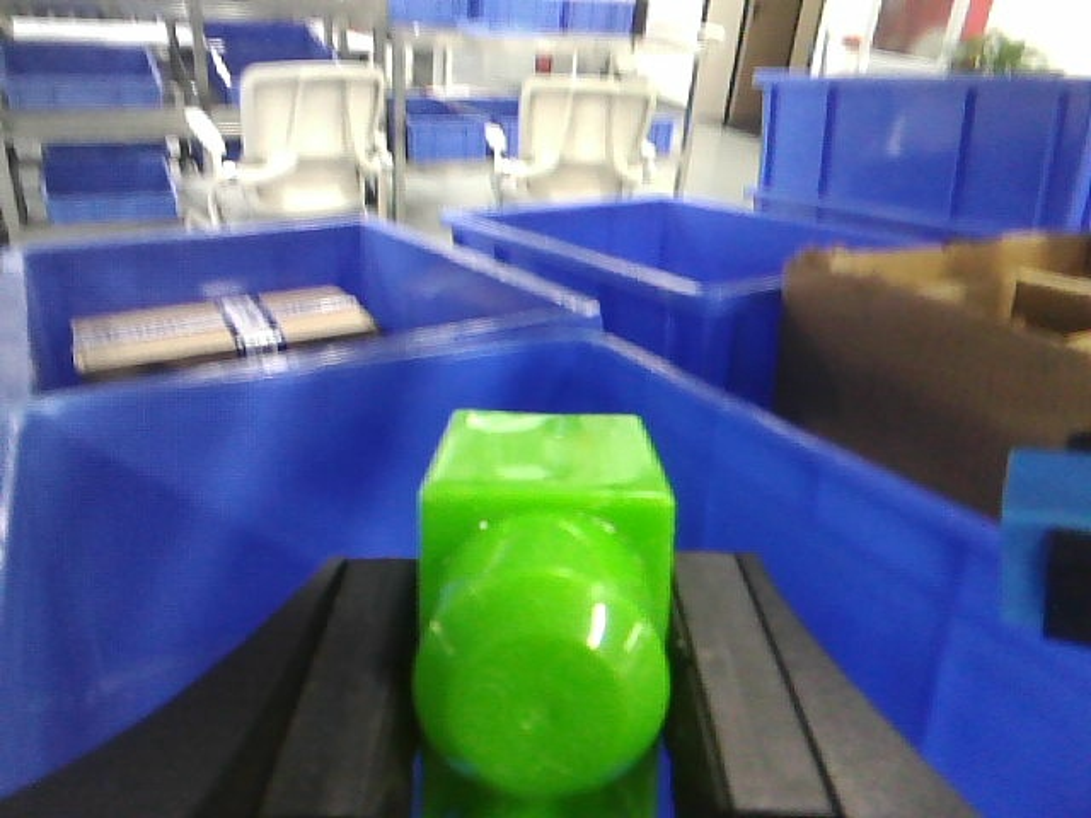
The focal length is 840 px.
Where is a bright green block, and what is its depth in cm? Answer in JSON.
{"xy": [548, 510], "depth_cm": 9.8}
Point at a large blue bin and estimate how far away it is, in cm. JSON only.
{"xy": [161, 498], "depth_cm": 41.5}
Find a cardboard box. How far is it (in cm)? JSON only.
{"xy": [120, 345], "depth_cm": 69.7}
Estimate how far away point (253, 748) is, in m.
0.074
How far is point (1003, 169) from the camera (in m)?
0.865
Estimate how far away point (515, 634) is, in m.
0.086
